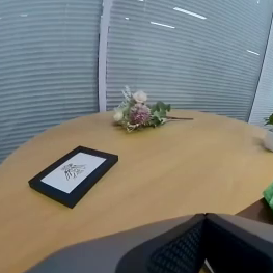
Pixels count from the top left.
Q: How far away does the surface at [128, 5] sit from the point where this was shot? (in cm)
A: Estimated at 62.5 centimeters.
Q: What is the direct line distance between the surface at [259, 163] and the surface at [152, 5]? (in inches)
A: approx 31.9 inches
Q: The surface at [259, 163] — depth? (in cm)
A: 32.3 centimeters or so.
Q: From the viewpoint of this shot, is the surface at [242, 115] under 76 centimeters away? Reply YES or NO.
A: NO
